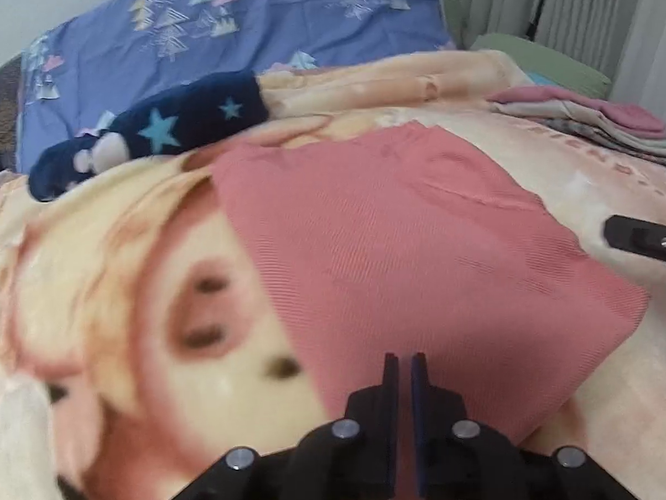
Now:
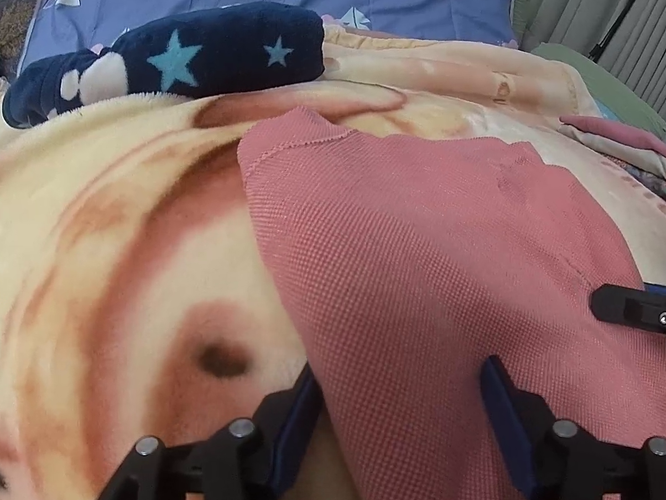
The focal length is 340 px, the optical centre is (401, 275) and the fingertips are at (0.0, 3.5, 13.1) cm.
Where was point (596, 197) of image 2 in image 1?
[482, 147]
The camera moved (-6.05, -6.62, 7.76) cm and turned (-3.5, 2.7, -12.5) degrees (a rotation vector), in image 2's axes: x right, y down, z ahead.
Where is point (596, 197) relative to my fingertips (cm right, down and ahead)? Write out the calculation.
Same point in image 1: (482, 147)
Lens distortion: too large to triangulate
Estimated depth ≈ 25.4 cm
Right of the camera ≈ 16.9 cm
Down from the camera ≈ -6.8 cm
From the fingertips = (right, down, depth) − fingertips = (16.9, -6.8, 25.4) − (0.0, 3.5, 13.1) = (16.9, -10.3, 12.3) cm
Between the fingers? no
